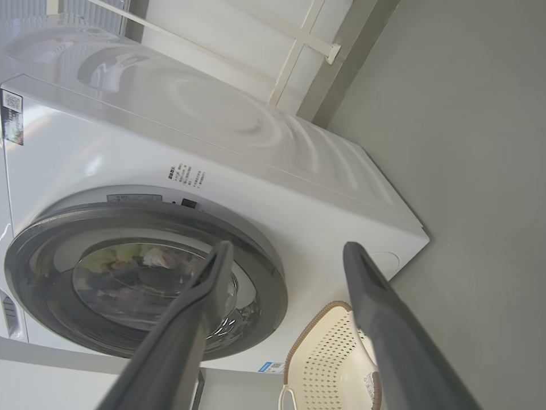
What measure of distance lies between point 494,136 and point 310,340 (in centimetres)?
53.6

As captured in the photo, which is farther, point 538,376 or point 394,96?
point 394,96

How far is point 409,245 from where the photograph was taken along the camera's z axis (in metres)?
0.51

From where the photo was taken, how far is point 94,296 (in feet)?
1.74

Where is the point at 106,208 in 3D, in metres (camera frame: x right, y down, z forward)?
(-0.212, 0.004, 0.354)

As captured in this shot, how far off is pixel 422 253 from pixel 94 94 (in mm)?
610

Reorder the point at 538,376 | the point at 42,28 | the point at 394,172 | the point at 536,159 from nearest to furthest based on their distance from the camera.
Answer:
the point at 538,376 → the point at 536,159 → the point at 42,28 → the point at 394,172

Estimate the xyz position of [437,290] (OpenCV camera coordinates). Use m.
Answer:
(0.295, 0.153, 0.489)

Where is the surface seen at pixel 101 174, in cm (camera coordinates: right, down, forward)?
(-22.9, -4.0, 37.2)

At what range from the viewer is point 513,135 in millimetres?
441

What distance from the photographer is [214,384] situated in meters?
1.38

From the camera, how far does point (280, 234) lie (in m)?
0.46

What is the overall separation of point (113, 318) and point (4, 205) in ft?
0.99

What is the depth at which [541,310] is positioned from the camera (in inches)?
13.46

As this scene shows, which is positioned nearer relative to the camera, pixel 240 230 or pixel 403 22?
pixel 240 230

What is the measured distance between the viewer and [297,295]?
567 millimetres

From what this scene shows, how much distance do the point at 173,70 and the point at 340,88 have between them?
0.65 metres

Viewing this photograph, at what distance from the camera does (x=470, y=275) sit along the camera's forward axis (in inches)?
17.43

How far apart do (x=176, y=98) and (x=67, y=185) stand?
212 mm

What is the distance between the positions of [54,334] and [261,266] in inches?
19.38

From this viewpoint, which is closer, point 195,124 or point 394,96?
point 195,124

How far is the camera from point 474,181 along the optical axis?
485 mm

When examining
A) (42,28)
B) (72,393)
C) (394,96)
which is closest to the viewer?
(42,28)
